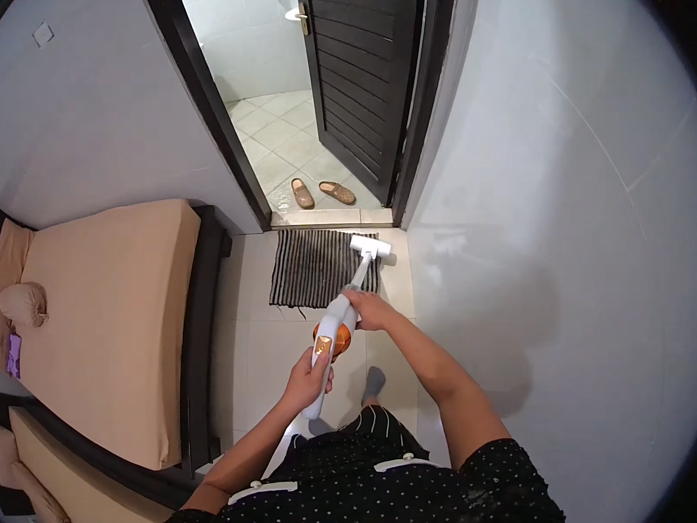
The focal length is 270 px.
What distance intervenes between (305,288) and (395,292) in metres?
0.462

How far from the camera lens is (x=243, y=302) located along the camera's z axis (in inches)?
51.15

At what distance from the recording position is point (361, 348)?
124.9 cm

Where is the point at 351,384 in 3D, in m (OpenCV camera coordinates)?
(0.023, 0.579, 1.175)

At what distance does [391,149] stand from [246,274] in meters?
0.971

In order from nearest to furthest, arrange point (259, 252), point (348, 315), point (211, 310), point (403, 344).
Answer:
point (403, 344) < point (348, 315) < point (211, 310) < point (259, 252)

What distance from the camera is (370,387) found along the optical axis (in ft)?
3.762

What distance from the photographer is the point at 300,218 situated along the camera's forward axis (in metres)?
1.487

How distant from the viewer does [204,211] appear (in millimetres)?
1115

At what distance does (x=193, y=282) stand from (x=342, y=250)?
775 millimetres

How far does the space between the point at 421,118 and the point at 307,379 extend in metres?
0.882

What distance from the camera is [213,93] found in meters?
0.685

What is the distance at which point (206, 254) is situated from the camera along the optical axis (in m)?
1.095

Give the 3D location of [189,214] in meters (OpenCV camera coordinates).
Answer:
(-0.677, -0.207, 0.988)

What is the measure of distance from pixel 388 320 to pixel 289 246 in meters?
1.042

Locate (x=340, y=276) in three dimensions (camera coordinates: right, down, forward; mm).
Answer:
(-43, 81, 1432)

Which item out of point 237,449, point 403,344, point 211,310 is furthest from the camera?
point 211,310

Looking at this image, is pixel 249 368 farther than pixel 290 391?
Yes

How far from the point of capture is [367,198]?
1556 millimetres

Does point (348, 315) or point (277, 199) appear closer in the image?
point (348, 315)

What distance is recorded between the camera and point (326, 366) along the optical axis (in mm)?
394

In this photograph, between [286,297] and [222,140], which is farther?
[286,297]

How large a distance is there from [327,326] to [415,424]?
0.840 metres
